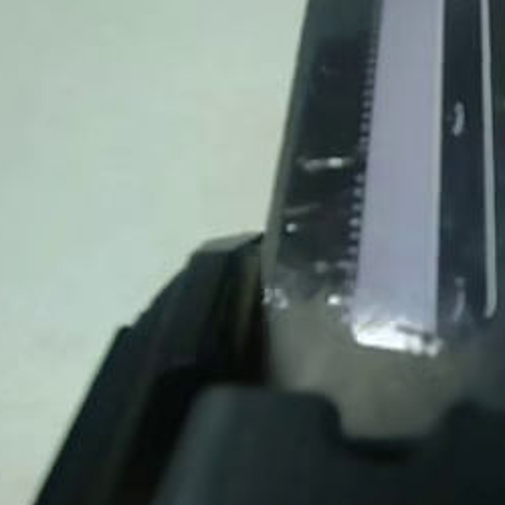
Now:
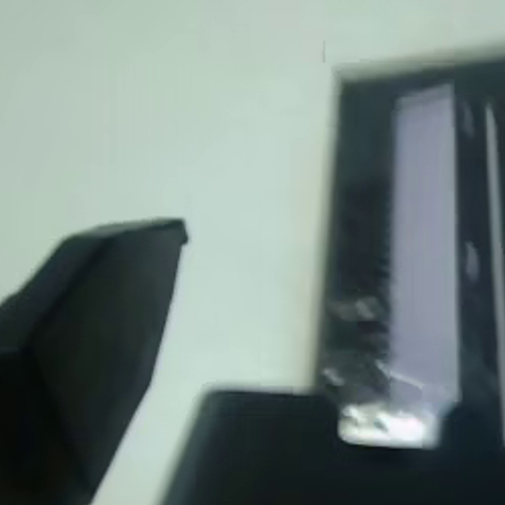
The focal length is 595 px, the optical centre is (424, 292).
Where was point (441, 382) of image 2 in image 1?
[419, 237]
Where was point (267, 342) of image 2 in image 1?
[236, 212]
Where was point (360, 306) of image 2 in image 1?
[344, 169]
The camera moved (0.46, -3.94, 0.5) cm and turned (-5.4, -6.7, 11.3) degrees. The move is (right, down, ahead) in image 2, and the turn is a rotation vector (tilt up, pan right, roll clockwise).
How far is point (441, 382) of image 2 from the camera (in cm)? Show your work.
Match in image 1: (419, 237)
Lens distortion: small
Corrected for the turn = (419, 237) rotated by (5.4, 6.7, -11.3) degrees = (472, 175)
Shift in y = 175 - 382 = -207 px
Pixels from centre = 175 - 292 = -117 px
Depth = (focal length * move down - pixels from centre * move ahead) / shift = (595 * (-3.94) - (-117) * 0.5) / (-207) = (-2344.3 - (-58.5)) / (-207) = -2285.8 / (-207) = 11.0 cm
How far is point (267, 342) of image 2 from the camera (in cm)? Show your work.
Match in image 1: (236, 212)
Lens distortion: small
Corrected for the turn = (236, 212) rotated by (5.4, 6.7, -11.3) degrees = (291, 189)
Shift in y = 189 - 342 = -153 px
Pixels from centre = 189 - 292 = -103 px
Depth = (focal length * move down - pixels from centre * move ahead) / shift = (595 * (-3.94) - (-103) * 0.5) / (-153) = (-2344.3 - (-51.5)) / (-153) = -2292.8 / (-153) = 15.0 cm
